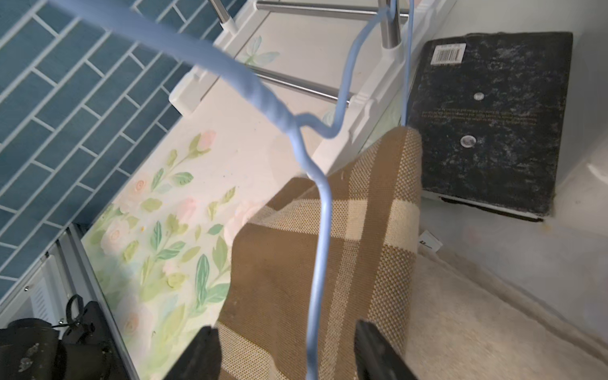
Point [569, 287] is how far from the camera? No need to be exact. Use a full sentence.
The picture puts point [569, 287] at a depth of 10in.
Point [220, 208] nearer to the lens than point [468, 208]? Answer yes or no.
No.
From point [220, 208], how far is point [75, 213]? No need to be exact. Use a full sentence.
The vector from point [220, 208] to point [75, 213] has a length of 15in.
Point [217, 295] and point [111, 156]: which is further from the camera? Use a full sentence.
Between point [217, 295] and point [111, 156], the one lying at greater depth is point [111, 156].
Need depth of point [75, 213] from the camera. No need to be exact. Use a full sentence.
Along the camera's viewing axis, point [75, 213] is 21in out.
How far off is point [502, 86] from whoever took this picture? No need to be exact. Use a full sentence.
Measured from the camera, point [502, 86] is 13in away.
